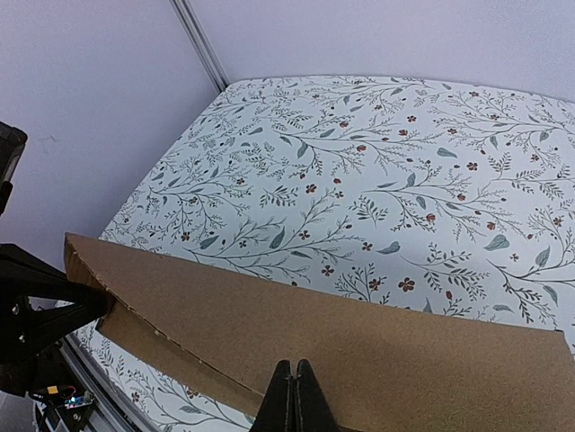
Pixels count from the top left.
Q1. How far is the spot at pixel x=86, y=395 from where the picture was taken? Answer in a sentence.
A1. The image puts the spot at pixel x=86, y=395 at a depth of 0.316 meters.

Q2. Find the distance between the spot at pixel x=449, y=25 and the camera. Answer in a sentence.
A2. The estimated depth of the spot at pixel x=449, y=25 from the camera is 0.418 meters.

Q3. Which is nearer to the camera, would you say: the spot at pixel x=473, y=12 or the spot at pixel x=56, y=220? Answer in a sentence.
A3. Comparing the spot at pixel x=473, y=12 and the spot at pixel x=56, y=220, the smaller distance from the camera belongs to the spot at pixel x=473, y=12.

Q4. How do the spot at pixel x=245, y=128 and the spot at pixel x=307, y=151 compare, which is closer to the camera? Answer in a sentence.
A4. Depth-wise, of the spot at pixel x=245, y=128 and the spot at pixel x=307, y=151, the nearer is the spot at pixel x=307, y=151.

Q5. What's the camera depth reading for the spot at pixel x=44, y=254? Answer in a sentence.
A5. The z-distance from the camera to the spot at pixel x=44, y=254 is 0.487 meters.

